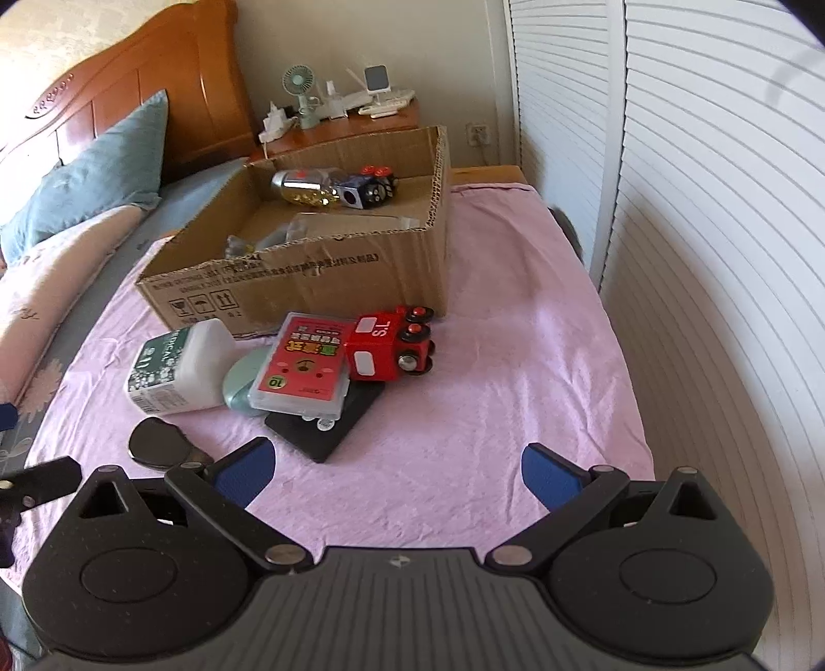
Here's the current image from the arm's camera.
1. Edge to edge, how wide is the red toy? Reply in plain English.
Probably around 5.1 cm.
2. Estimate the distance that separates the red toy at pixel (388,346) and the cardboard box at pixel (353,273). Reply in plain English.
Roughly 5.6 cm.
